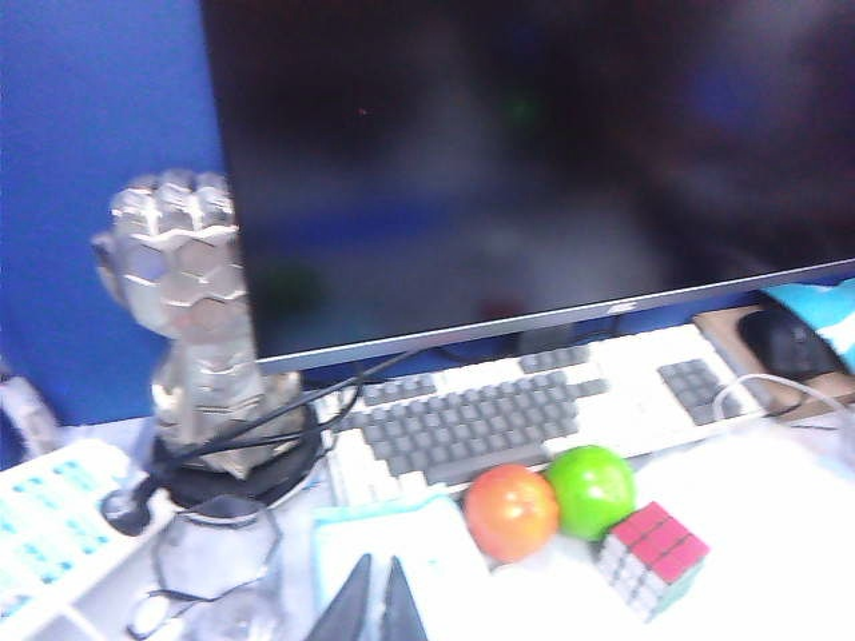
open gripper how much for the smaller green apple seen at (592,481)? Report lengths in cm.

6.5

